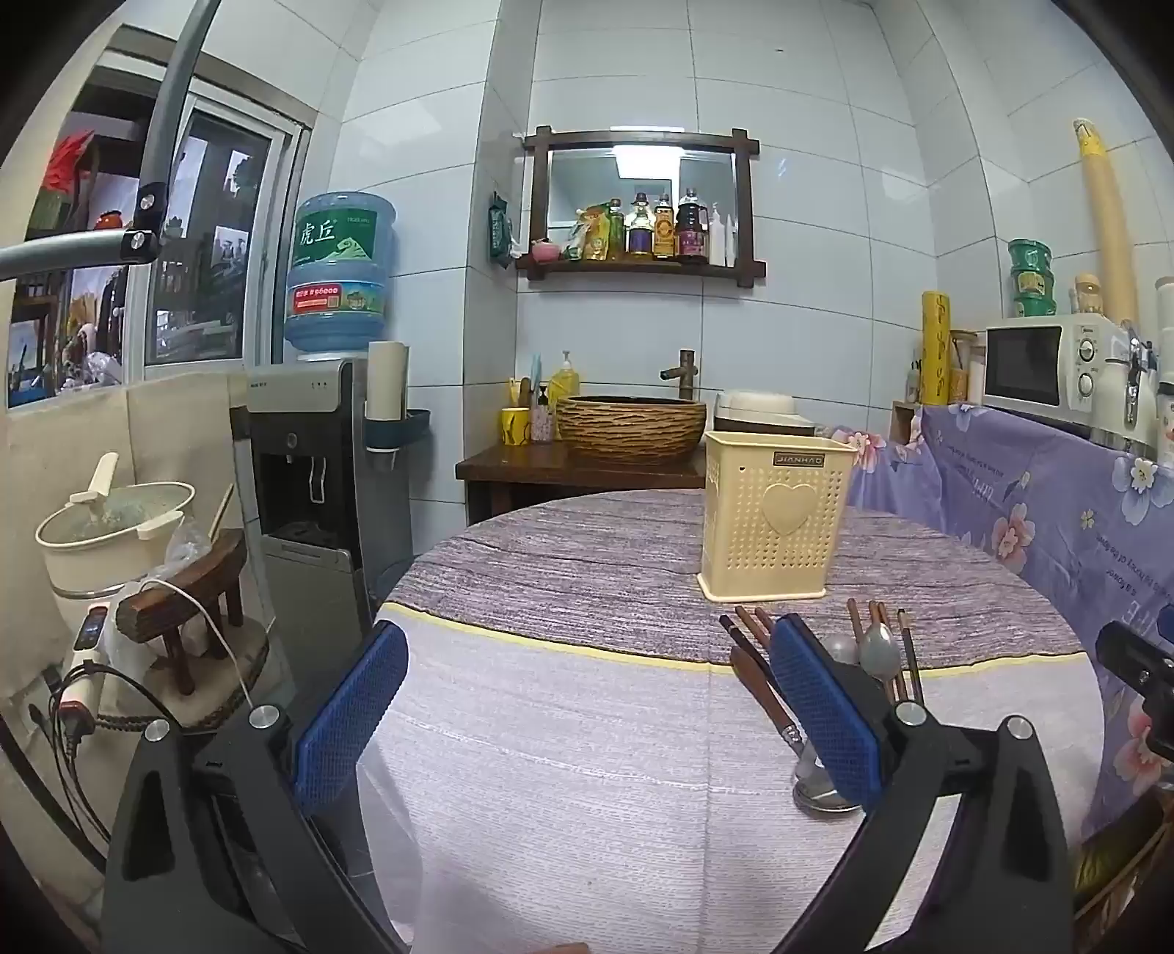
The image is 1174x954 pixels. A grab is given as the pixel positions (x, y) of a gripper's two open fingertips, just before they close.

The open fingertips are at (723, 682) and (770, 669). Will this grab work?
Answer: Yes

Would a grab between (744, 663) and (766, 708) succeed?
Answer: No

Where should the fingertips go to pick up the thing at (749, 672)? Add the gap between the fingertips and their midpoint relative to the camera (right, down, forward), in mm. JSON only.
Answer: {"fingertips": [[716, 684], [779, 671]], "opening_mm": 54, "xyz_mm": [118, 136, 295]}

